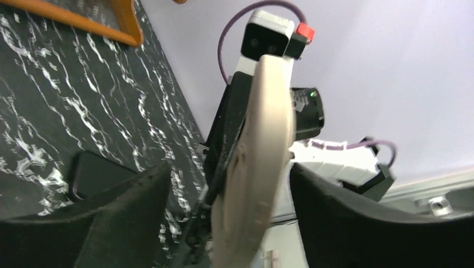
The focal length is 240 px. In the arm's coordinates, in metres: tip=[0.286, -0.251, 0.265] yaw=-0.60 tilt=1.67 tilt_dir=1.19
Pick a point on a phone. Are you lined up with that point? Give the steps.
Phone: at (98, 173)
Going straight down, the gripper lands: left of the image
Gap right in the image ~ 0.057 m
Gap up in the image ~ 0.137 m
Image right, in the arm's axes = (cos(yaw), sin(yaw)) = (cos(-0.60), sin(-0.60)) = (0.825, -0.565)
Image up, in the arm's axes = (-sin(yaw), cos(yaw)) = (0.565, 0.825)
Move = gap right * image right + gap up * image up = 0.057 * (0.825, -0.565) + 0.137 * (0.565, 0.825) = (0.124, 0.081) m
Goal = tip + move = (0.286, -0.251) + (0.124, 0.081) = (0.410, -0.170) m
Distance to move = sqrt(0.124**2 + 0.081**2) = 0.148 m
Lined up (within 0.02 m)? 0.148 >= 0.02, so no
